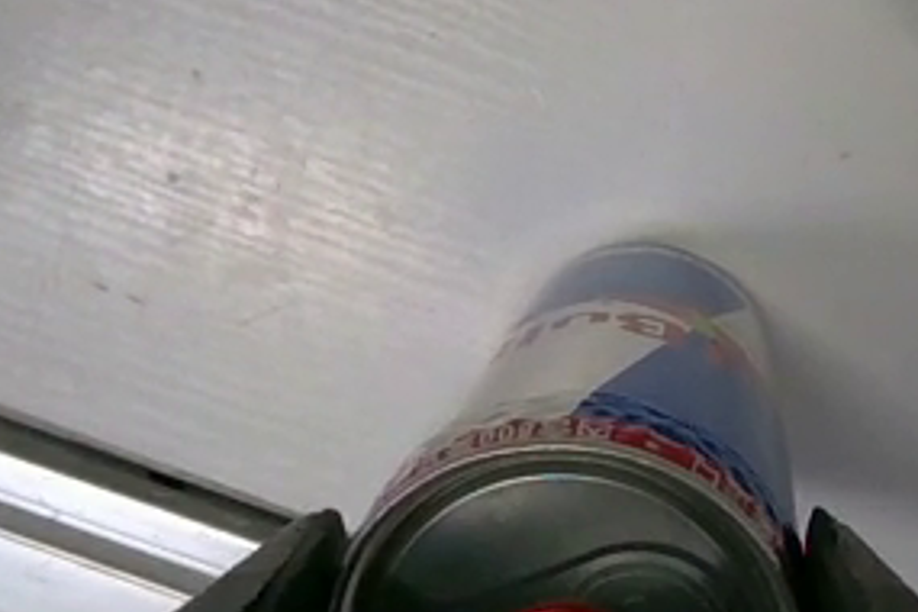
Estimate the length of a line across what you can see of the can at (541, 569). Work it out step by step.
Actual span ≈ 4.5 cm
Opposite edges: (343, 586), (790, 549)
Span in pixels = √((790 − 343)² + (586 − 549)²) = 449 px
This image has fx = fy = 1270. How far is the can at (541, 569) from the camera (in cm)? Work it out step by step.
Distance = focal length × actual span / span in pixels = 1270 × 4.5 / 449 = 12.7 cm
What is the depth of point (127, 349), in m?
0.268
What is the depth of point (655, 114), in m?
0.247
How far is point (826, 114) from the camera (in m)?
0.245
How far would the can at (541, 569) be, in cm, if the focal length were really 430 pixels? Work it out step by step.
Distance = focal length × actual span / span in pixels = 430 × 4.5 / 449 = 4.3 cm
